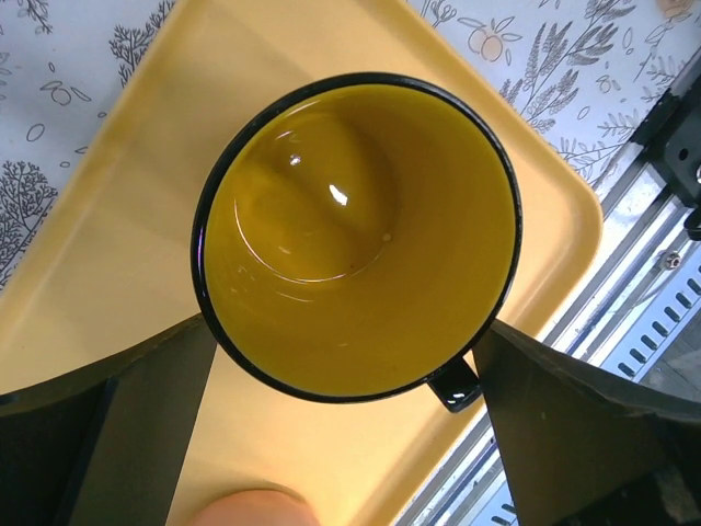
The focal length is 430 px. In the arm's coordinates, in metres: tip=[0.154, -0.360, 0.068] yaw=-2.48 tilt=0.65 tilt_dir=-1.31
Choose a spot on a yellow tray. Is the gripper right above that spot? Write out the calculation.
Yellow tray: pixel (101, 282)
Going straight down, the gripper lands at: (342, 322)
Error right in the image ~ -0.087 m
Error up in the image ~ 0.006 m
Image right, in the arm's axes = (cos(yaw), sin(yaw)) = (cos(-2.48), sin(-2.48)) = (-0.789, -0.614)
Image up, in the arm's axes = (-sin(yaw), cos(yaw)) = (0.614, -0.789)
Move = error right * image right + error up * image up = -0.087 * (-0.789, -0.614) + 0.006 * (0.614, -0.789) = (0.072, 0.049) m
Target = tip + move = (0.154, -0.360) + (0.072, 0.049) = (0.226, -0.311) m
Length of the move = sqrt(0.072**2 + 0.049**2) = 0.087 m
Lined up (within 0.02 m)? 0.087 >= 0.02, so no
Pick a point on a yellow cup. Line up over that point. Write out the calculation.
Yellow cup: pixel (356, 232)
Going straight down, the gripper lands at: (342, 322)
Error right in the image ~ 0.017 m
Error up in the image ~ 0.023 m
Image right, in the arm's axes = (cos(yaw), sin(yaw)) = (cos(-2.48), sin(-2.48)) = (-0.789, -0.614)
Image up, in the arm's axes = (-sin(yaw), cos(yaw)) = (0.614, -0.789)
Move = error right * image right + error up * image up = 0.017 * (-0.789, -0.614) + 0.023 * (0.614, -0.789) = (0.001, -0.029) m
Target = tip + move = (0.154, -0.360) + (0.001, -0.029) = (0.155, -0.389) m
Length of the move = sqrt(0.001**2 + (-0.029)**2) = 0.029 m
Lined up before moving (within 0.02 m)? 0.029 >= 0.02, so no
